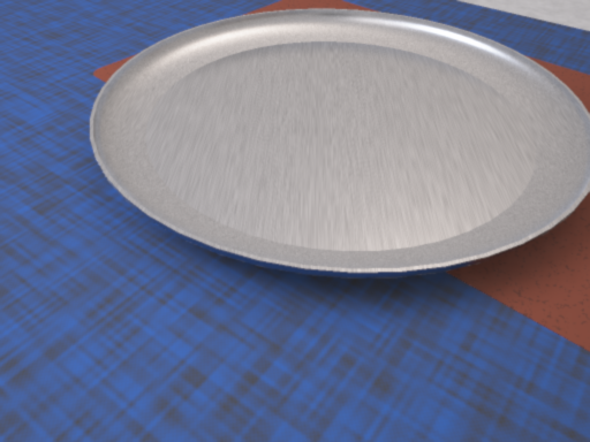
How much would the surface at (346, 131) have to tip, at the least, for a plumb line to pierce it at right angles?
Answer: 0 deg
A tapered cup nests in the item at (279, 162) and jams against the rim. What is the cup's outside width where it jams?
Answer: 23.6 centimeters
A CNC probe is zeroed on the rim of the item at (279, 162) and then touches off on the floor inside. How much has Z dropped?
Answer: 1.3 centimeters
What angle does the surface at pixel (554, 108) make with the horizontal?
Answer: 29 deg
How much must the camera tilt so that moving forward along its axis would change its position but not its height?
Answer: 42 deg
